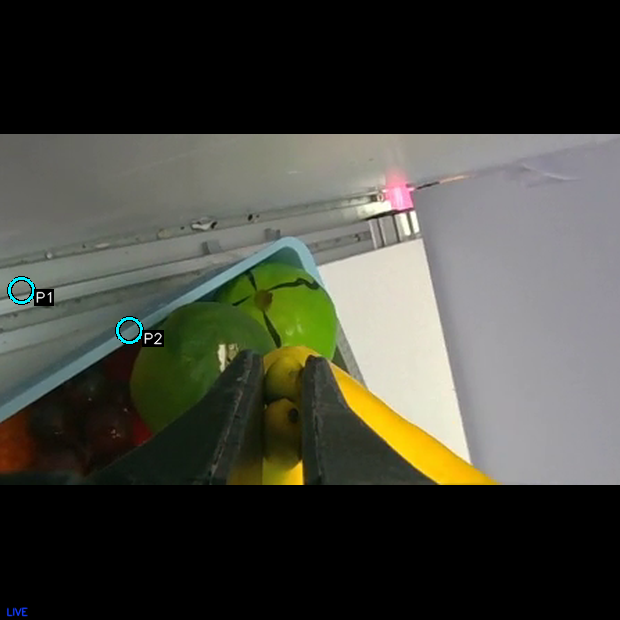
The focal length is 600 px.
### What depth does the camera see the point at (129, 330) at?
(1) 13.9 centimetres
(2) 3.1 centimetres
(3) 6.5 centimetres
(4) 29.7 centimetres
(4)

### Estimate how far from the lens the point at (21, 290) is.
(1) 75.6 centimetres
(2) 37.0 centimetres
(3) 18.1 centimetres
(2)

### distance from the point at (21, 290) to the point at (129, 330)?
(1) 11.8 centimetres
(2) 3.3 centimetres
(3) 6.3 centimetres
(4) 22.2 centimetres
(1)

